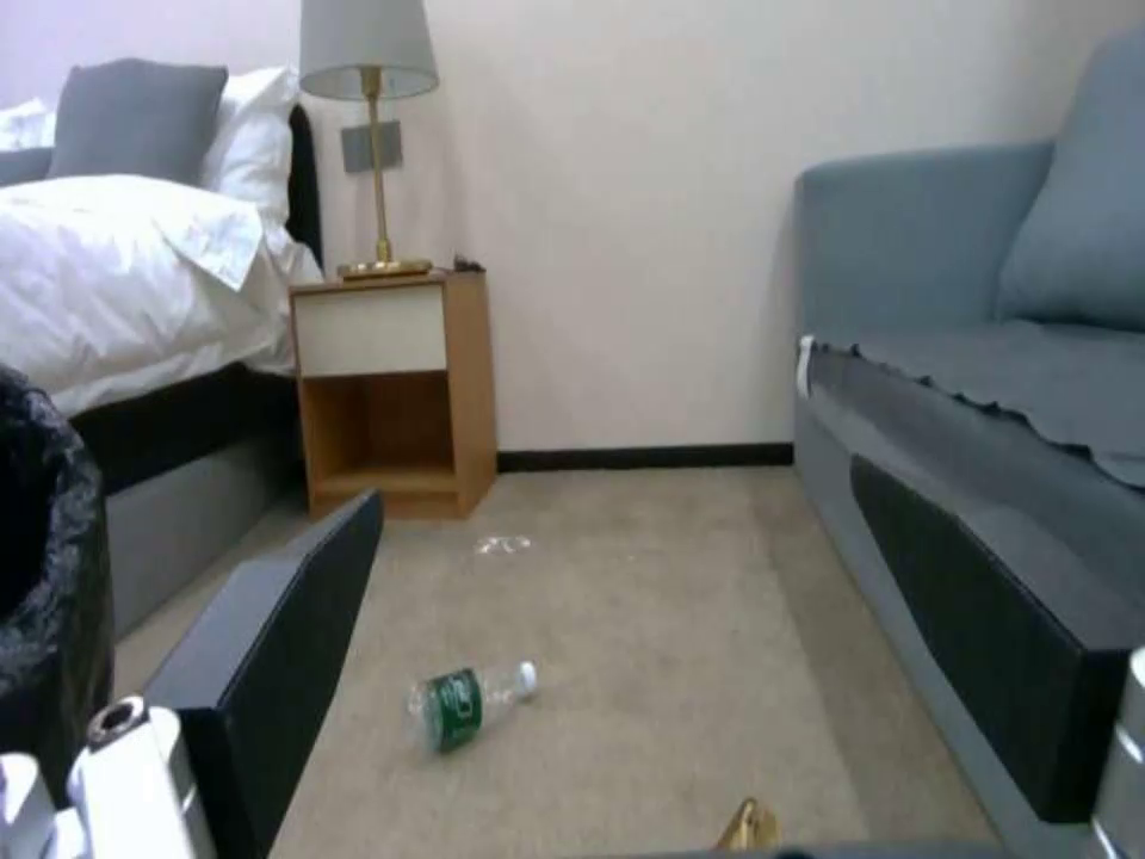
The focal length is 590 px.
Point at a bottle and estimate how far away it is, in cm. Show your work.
Pixel: (468, 703)
Edges: (419, 724), (537, 673)
Span in the image = √((537 - 419)² + (724 - 673)²) = 129 px
True span ≈ 16.3 cm
Depth = focal length · true span / span in the image = 590 · 16.3 / 129 = 74.6 cm
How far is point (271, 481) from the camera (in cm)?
147.5
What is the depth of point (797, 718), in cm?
72.8
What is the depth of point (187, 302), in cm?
108.5
